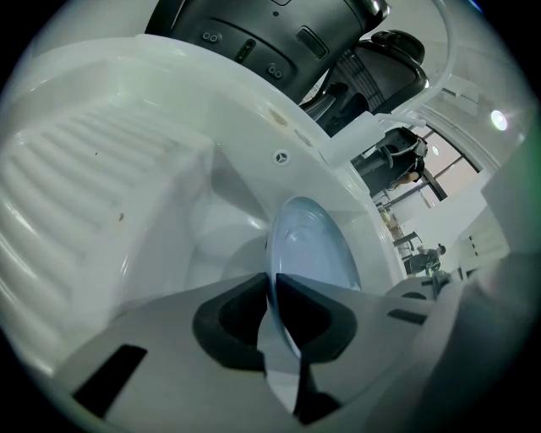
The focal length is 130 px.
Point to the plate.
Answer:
(314, 254)

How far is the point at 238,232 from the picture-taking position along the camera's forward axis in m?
0.218

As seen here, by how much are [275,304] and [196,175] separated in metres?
0.152

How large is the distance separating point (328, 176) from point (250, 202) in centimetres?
15.1

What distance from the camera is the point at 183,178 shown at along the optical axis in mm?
102

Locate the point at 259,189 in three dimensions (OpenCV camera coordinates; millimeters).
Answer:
(-19, -45, 222)

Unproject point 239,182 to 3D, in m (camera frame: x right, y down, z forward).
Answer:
(-0.052, -0.054, 0.207)

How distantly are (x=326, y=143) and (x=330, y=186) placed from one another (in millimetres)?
81

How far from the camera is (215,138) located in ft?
0.490

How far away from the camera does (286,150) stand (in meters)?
0.176

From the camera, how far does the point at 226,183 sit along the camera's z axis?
204 mm

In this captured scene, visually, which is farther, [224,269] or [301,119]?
[301,119]

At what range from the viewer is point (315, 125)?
22.4 centimetres

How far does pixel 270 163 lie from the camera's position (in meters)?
0.189

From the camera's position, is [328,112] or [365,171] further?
[365,171]

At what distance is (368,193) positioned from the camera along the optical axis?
1.178 ft

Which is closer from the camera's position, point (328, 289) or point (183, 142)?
point (328, 289)

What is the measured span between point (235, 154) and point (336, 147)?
0.169 meters
